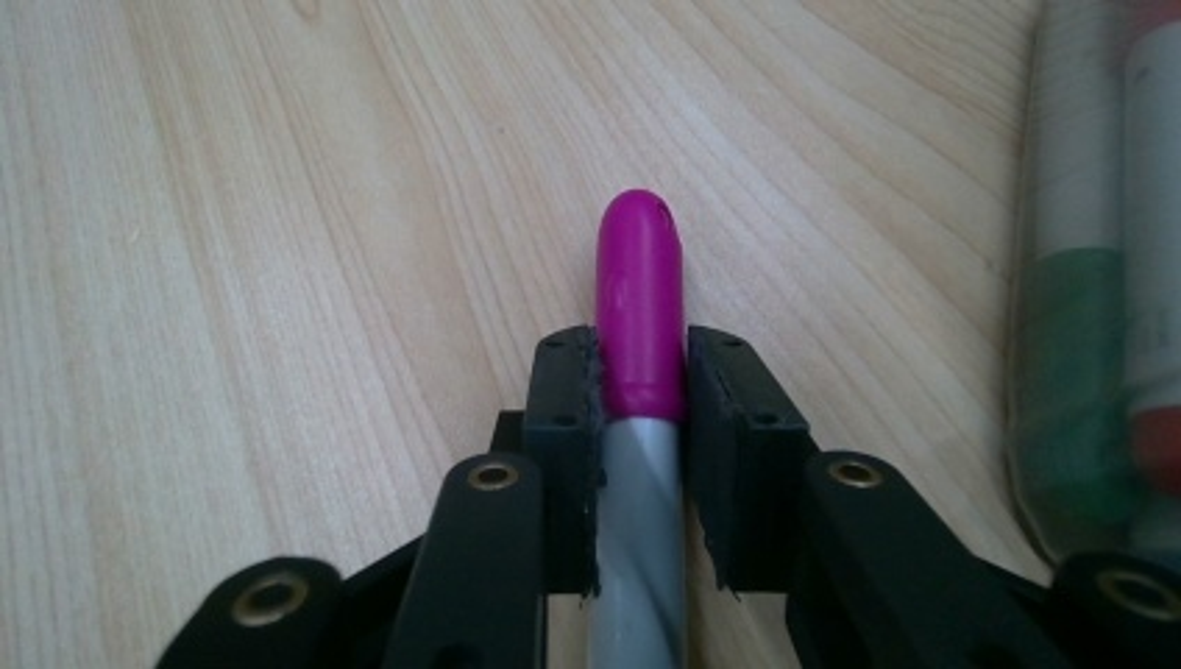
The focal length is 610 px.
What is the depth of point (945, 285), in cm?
12.6
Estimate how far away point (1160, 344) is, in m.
0.10
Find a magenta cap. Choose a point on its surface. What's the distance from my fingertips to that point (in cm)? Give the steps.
Where the fingertips would meet: pixel (637, 370), depth ≈ 11.2 cm
Magenta cap: pixel (636, 291), depth ≈ 9.4 cm
Ahead = object depth - fingertip depth = 9.4 - 11.2 = -1.8 cm
Right of the fingertips ≈ -0.2 cm
Down from the fingertips ≈ -1.3 cm
Distance = sqrt(ahead^2 + right^2 + down^2) = sqrt((-1.8)^2 + (-0.2)^2 + (-1.3)^2) = 2.2 cm
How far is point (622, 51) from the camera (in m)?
0.15
